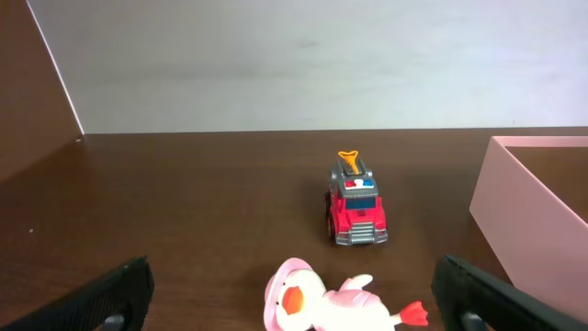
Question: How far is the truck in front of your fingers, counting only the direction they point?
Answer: 0.197m.

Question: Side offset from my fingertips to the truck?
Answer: 0.064m right.

